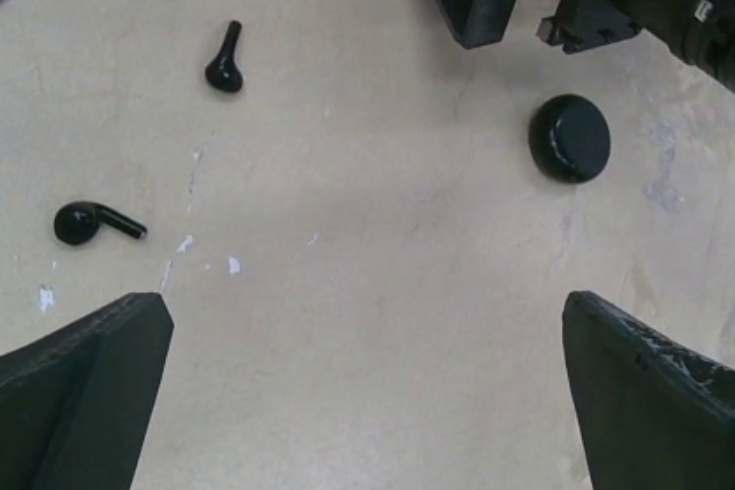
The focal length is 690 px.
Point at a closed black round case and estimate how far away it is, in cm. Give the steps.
Position in the image: (573, 138)
Opposite edges: (569, 94), (569, 182)
Size in pixels = 182 - 94 = 88 px
True size ≈ 4.8 cm
Depth = focal length × true size / size in pixels = 690 × 4.8 / 88 = 37.6 cm
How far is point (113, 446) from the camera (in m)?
0.12
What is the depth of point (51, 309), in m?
0.25
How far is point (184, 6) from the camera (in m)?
0.29
